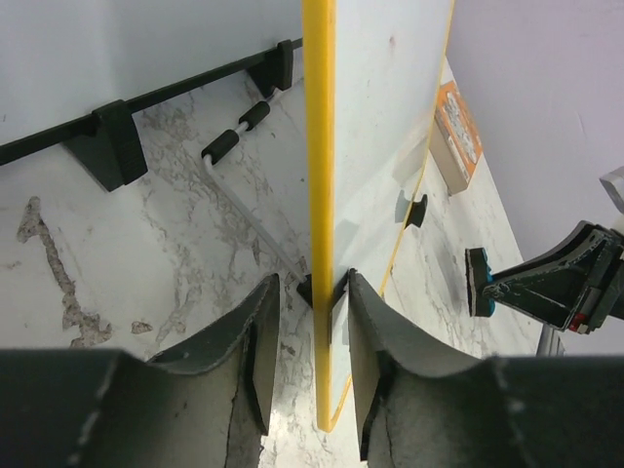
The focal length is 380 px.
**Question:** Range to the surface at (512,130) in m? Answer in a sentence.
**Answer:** The camera sees the surface at (512,130) at a depth of 0.750 m.

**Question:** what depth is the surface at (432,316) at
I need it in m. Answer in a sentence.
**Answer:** The distance between the lens and the surface at (432,316) is 0.378 m.

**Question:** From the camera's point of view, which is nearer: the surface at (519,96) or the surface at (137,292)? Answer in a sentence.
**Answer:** The surface at (519,96) and the surface at (137,292) differ in depth, and the closer of them is the surface at (137,292).

